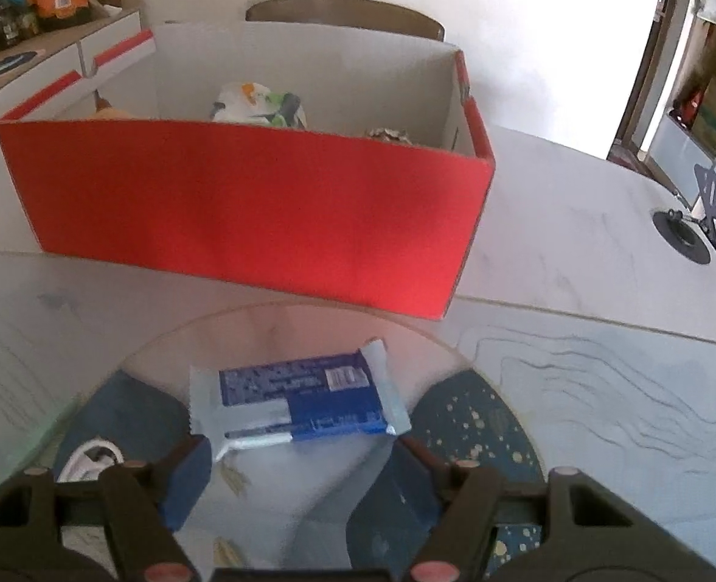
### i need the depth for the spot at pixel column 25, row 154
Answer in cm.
roughly 20.4 centimeters

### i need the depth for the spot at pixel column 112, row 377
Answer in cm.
roughly 20.9 centimeters

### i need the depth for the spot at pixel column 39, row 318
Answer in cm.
roughly 22.8 centimeters

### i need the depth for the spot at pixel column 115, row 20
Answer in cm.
roughly 78.4 centimeters

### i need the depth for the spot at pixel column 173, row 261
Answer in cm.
roughly 25.8 centimeters

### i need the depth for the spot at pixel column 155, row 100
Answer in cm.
roughly 38.0 centimeters

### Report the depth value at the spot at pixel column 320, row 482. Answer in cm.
roughly 18.7 centimeters

